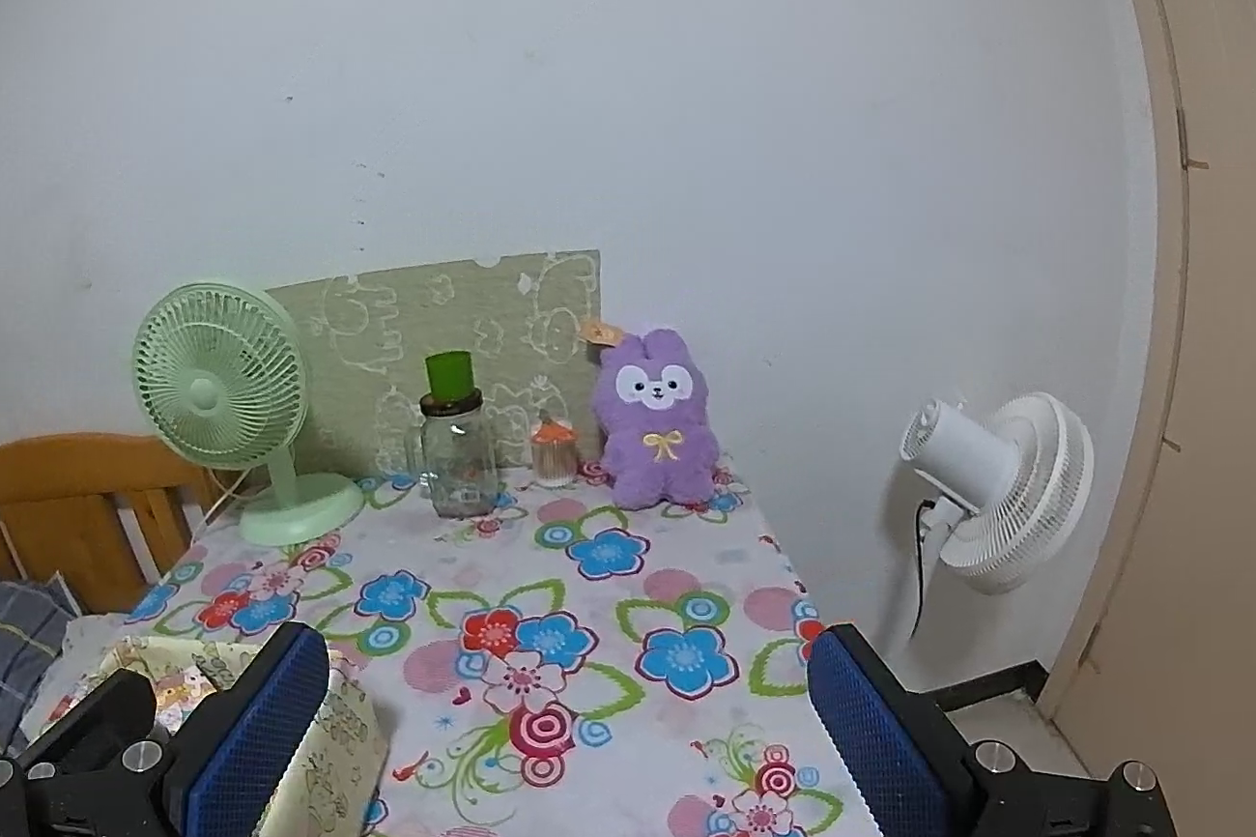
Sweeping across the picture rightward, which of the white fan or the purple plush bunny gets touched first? The purple plush bunny.
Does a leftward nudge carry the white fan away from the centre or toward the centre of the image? Toward the centre.
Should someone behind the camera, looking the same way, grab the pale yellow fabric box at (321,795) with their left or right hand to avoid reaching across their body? Left.
